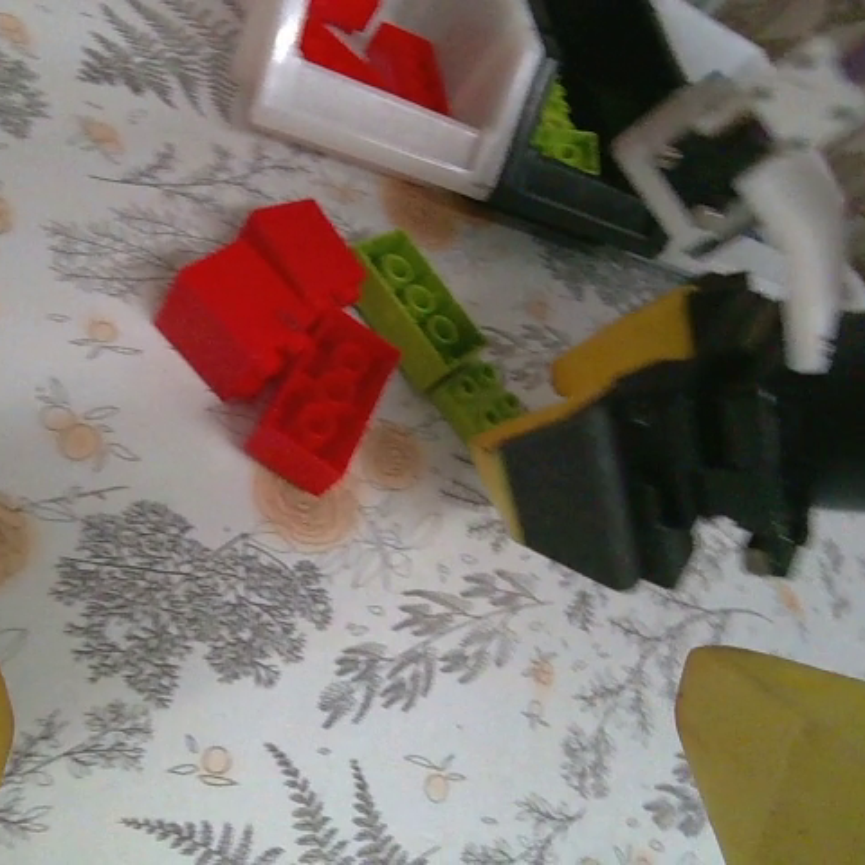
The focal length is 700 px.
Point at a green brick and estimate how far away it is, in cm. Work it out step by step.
Position in the image: (408, 305)
Edges: (361, 244), (454, 368)
Size in pixels = sqrt((454 - 361)**2 + (368 - 244)**2) = 155 px
Physical size ~ 6.3 cm
Distance = focal length * physical size / size in pixels = 700 * 6.3 / 155 = 28.5 cm
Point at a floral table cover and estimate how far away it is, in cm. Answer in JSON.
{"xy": [260, 671], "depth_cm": 21.2}
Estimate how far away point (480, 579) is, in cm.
26.6
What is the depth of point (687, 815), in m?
0.26
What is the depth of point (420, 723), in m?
0.23
